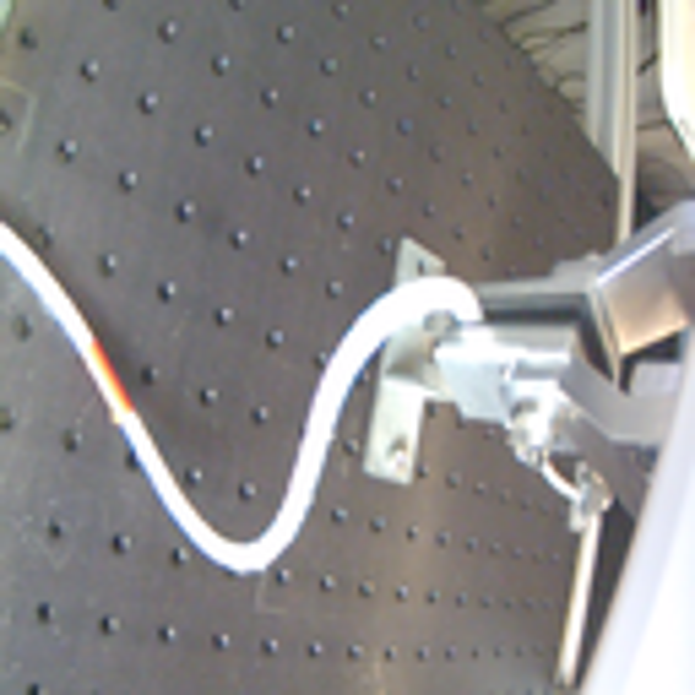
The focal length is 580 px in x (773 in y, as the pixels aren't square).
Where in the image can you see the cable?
[285,523]

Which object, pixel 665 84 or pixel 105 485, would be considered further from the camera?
pixel 665 84

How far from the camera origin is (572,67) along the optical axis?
125.6 cm

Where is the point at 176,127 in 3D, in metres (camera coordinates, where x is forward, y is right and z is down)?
(0.210, -0.064, -0.065)

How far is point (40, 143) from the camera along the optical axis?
18.0 cm

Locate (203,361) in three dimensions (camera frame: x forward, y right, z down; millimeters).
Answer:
(218, -54, 3)

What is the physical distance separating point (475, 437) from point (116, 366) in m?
0.196

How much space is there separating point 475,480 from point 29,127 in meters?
0.255

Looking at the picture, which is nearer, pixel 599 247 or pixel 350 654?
pixel 350 654

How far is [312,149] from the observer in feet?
0.807

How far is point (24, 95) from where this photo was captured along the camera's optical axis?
0.176 meters

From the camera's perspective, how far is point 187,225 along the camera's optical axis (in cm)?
21.3

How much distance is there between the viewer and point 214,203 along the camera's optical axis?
22.0 cm

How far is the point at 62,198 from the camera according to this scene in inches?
7.29

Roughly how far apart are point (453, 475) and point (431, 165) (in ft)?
0.407

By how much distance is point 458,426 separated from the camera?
12.10 inches

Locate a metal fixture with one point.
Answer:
[409,393]

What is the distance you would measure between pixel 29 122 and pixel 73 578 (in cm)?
12.3

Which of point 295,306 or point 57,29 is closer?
point 57,29
